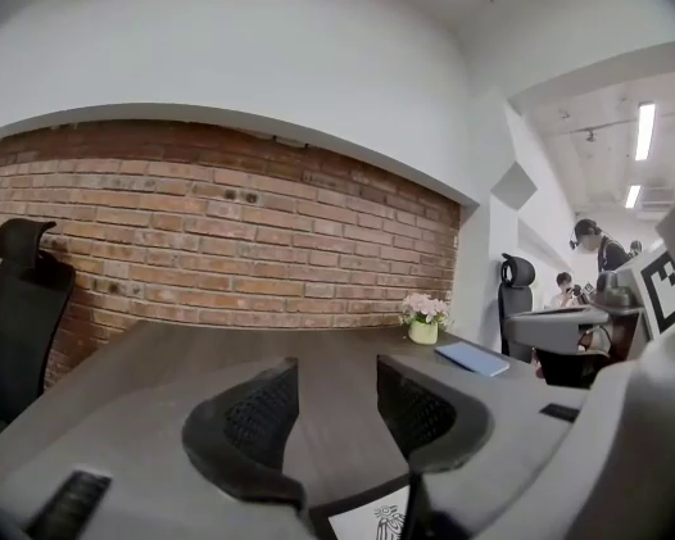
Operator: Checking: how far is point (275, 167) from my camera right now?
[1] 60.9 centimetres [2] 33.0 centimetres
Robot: 1
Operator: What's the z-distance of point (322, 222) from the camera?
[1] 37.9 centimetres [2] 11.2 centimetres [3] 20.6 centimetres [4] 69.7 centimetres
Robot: 4
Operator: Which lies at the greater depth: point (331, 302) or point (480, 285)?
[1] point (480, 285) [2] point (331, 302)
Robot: 1
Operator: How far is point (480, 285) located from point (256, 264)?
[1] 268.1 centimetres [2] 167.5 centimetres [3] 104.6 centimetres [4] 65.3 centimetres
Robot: 3
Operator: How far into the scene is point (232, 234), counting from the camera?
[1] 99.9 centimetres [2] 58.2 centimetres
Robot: 2
